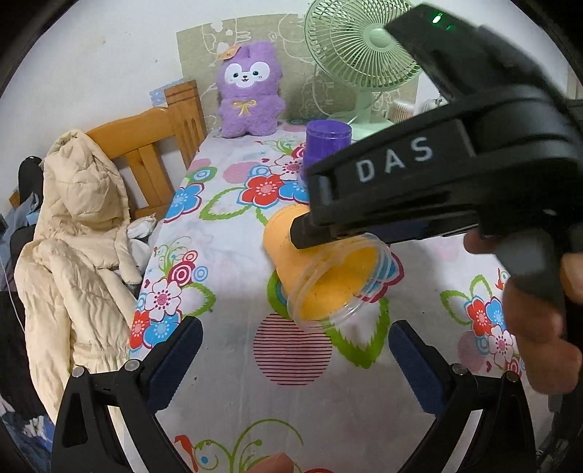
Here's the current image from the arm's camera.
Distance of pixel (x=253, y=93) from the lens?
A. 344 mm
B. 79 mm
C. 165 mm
A

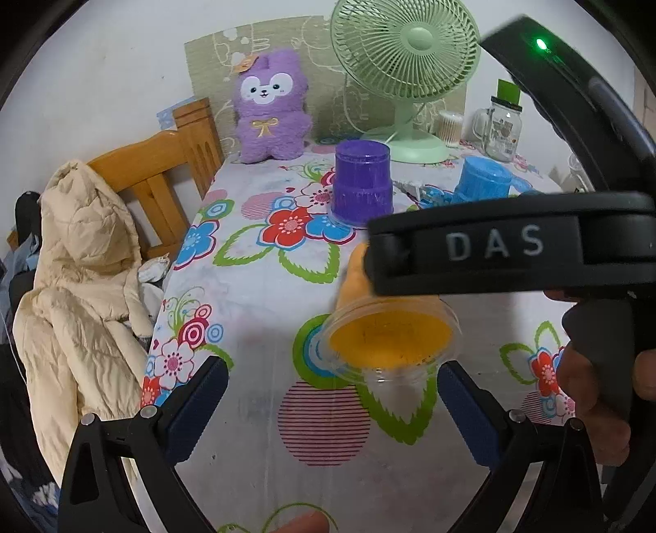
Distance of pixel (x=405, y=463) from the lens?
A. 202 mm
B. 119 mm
B

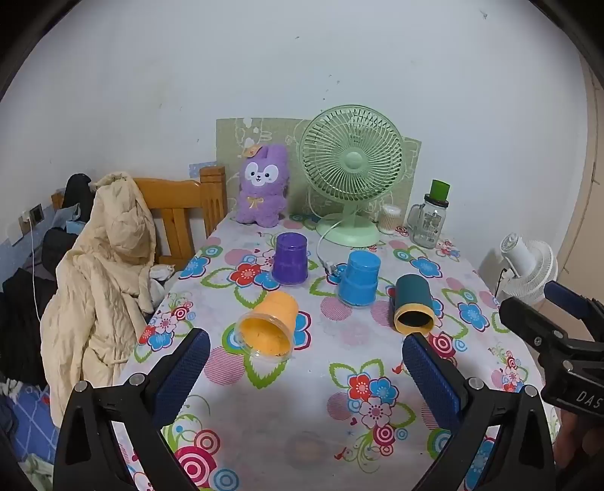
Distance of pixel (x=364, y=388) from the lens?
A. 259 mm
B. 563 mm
A

